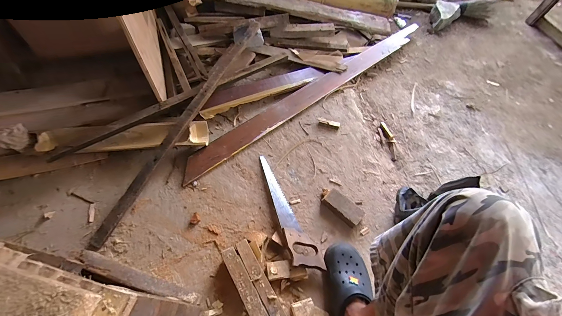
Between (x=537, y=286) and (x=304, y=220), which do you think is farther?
(x=304, y=220)

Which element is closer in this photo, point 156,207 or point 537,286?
point 537,286

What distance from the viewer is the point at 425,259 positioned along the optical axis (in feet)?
1.206

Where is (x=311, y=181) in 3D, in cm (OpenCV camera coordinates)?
(10.6, 8.3, 88.3)

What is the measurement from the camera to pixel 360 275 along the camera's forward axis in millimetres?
672

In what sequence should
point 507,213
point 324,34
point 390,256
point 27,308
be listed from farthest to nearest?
1. point 324,34
2. point 390,256
3. point 507,213
4. point 27,308

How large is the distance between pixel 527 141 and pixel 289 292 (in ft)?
3.968

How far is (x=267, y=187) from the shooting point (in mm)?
856

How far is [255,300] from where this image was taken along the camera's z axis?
627 millimetres

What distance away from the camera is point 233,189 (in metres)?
0.851

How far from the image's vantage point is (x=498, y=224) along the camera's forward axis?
325mm

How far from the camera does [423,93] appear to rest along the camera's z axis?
1.193 m

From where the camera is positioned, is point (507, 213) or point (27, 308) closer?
point (27, 308)

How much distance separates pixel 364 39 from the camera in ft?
4.428

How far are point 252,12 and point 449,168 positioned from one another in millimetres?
1102

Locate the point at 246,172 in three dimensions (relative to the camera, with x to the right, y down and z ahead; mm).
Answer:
(-120, 50, 890)

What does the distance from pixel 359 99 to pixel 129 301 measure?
106.5 cm

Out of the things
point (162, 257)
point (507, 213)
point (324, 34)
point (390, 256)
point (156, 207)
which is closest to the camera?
point (507, 213)

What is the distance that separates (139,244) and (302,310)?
1.643 ft

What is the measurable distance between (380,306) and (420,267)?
18.9 centimetres

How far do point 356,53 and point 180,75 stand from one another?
0.818 metres

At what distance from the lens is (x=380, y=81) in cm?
122.0

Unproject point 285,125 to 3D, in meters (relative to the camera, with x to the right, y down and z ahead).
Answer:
(0.017, -0.131, 1.005)
